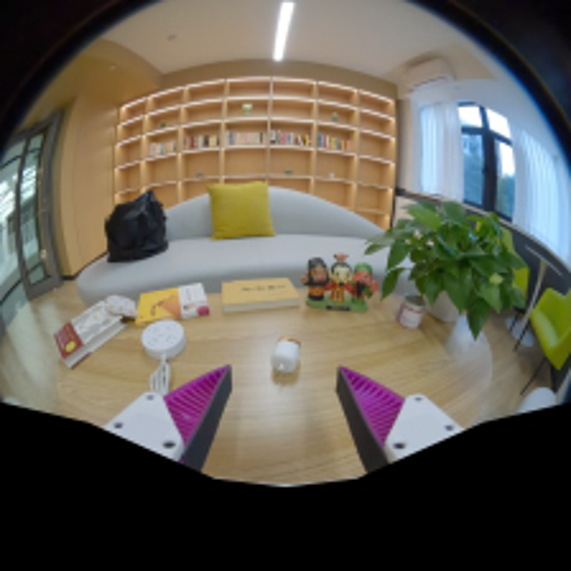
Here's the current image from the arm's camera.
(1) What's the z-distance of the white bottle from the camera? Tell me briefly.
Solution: About 0.359 m from the camera.
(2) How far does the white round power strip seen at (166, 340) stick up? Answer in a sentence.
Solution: I'd say 0.030 m.
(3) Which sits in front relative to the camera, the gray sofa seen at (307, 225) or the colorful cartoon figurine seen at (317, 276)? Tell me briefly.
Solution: The colorful cartoon figurine.
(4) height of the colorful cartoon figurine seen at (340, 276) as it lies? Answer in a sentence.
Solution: It stands 0.119 m high.
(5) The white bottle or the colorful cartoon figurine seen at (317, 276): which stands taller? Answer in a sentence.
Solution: It's the colorful cartoon figurine.
